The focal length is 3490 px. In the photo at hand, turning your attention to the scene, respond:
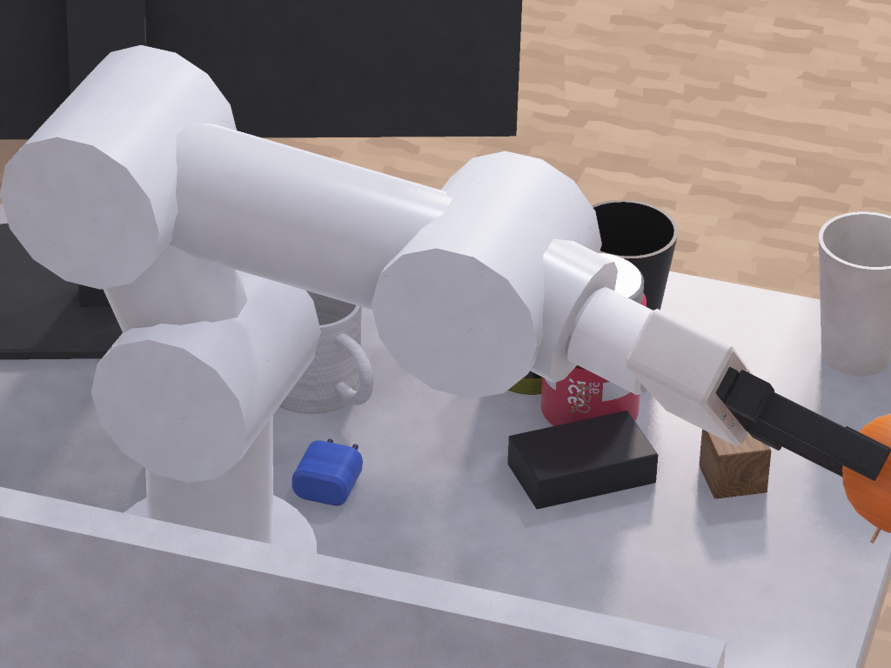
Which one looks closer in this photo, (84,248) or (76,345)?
(84,248)

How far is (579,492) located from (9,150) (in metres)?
1.63

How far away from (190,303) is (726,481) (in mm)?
458

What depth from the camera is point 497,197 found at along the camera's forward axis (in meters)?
2.17

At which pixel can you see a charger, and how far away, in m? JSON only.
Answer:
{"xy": [327, 472], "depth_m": 2.447}

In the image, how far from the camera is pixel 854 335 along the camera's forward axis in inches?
101.33

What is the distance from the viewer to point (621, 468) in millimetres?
2468

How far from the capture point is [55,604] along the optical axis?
1.62 meters

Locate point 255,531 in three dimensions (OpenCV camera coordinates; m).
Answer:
(-0.127, 0.131, 2.325)

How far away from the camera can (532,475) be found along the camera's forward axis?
8.050 feet

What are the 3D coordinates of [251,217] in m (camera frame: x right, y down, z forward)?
(-0.120, -0.072, 2.167)

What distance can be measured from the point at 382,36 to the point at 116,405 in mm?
424

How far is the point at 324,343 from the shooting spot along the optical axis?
2509 mm

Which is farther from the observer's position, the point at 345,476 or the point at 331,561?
the point at 345,476

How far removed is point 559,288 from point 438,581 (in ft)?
1.96

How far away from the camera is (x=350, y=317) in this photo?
8.240ft

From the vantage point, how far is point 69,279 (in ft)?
7.22

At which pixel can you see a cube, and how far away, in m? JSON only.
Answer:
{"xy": [734, 466], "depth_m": 2.462}
